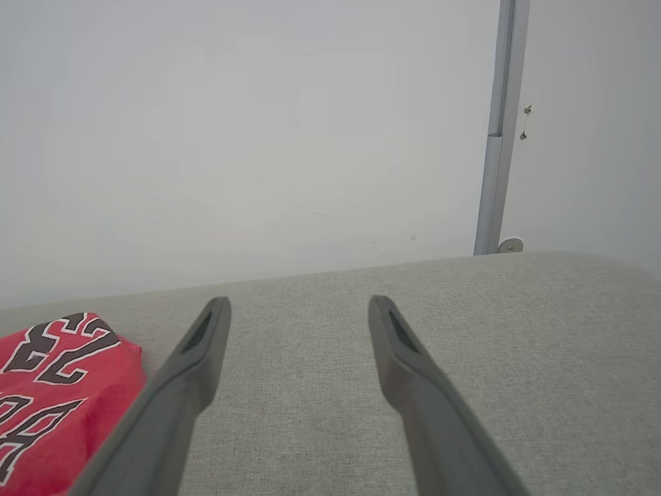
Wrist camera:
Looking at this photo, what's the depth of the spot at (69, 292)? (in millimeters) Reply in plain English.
The spot at (69, 292) sits about 602 mm away.
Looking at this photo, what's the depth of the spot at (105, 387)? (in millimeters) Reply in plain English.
The spot at (105, 387) sits about 236 mm away.
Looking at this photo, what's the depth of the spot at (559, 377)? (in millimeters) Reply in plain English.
The spot at (559, 377) sits about 278 mm away.
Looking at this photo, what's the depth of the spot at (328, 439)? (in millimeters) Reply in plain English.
The spot at (328, 439) sits about 241 mm away.
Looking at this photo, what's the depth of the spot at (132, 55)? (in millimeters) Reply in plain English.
The spot at (132, 55) sits about 443 mm away.
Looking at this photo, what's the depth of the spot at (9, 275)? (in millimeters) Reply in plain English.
The spot at (9, 275) sits about 577 mm away.
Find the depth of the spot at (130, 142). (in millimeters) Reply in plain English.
It's about 494 mm away.
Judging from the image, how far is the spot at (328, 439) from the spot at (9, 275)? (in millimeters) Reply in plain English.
About 698 mm, straight-line.
